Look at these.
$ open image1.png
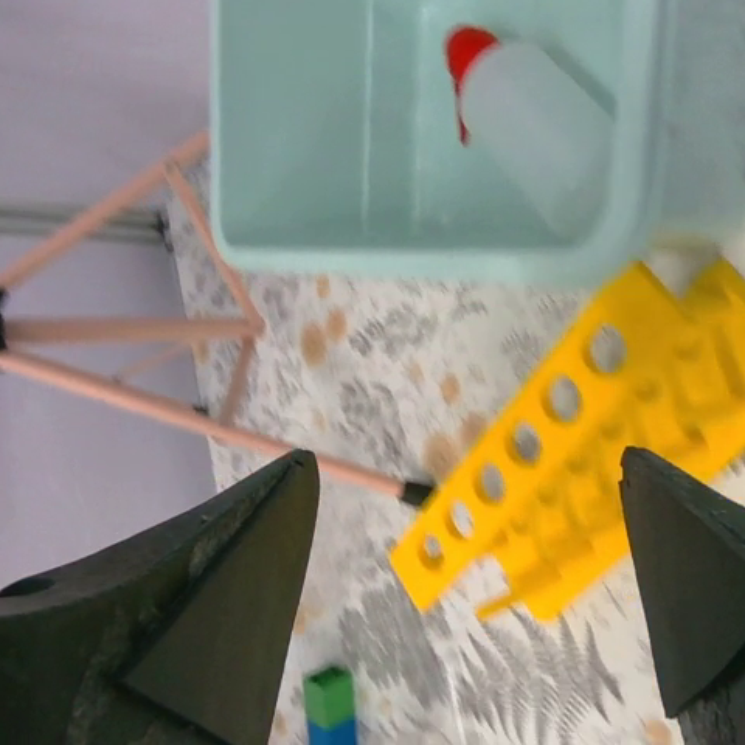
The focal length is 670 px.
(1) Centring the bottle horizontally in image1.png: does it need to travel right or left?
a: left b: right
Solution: a
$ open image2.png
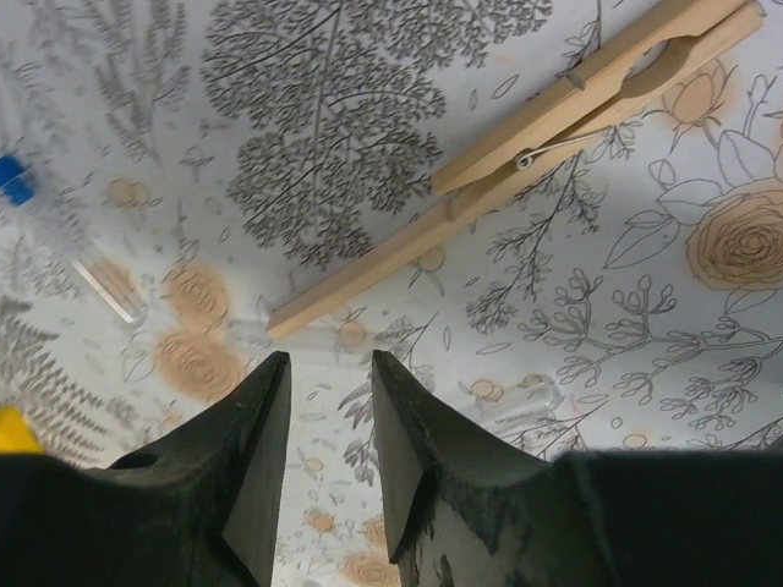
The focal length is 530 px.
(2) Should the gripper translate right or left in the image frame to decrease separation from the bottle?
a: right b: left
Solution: b
